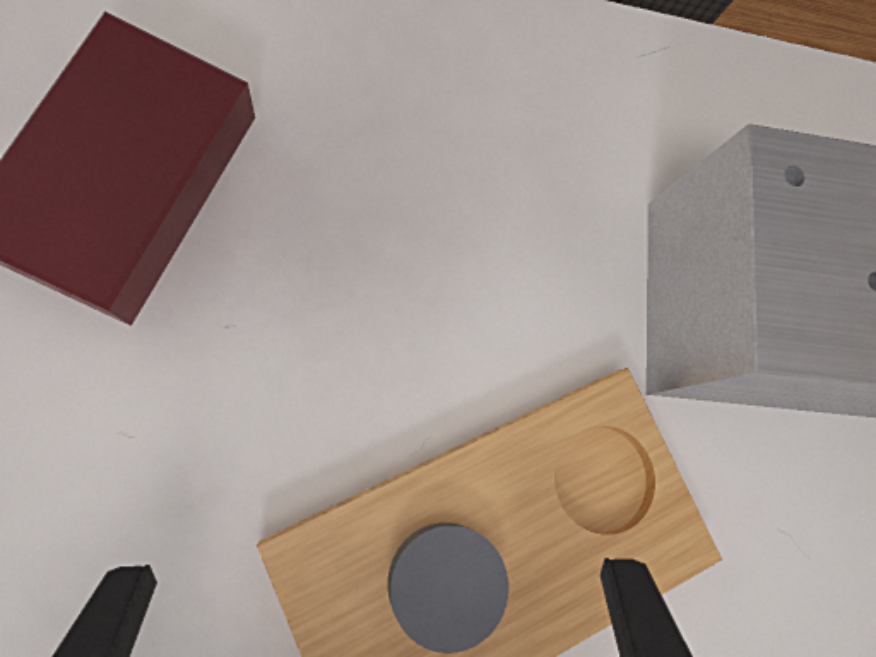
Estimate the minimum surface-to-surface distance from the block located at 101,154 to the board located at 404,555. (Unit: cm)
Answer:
7.5 cm
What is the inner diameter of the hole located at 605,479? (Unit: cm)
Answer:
3.3 cm
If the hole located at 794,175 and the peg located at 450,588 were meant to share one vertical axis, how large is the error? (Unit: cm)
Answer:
14.3 cm
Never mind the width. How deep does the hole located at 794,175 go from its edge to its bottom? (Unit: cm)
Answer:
0.3 cm
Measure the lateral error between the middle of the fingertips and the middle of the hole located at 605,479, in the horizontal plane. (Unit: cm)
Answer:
7.6 cm
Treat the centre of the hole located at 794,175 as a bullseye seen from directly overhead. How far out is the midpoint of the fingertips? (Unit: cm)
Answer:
14.9 cm
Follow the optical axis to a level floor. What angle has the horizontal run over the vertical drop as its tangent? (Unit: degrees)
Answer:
15°
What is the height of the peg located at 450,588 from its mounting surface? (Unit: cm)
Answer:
1.0 cm
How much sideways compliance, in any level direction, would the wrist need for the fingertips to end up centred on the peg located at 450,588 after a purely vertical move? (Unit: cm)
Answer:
2.7 cm
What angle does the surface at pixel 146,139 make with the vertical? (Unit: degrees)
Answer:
90°
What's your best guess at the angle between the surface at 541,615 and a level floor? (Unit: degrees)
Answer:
0°
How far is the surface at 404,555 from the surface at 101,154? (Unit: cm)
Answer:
14.1 cm
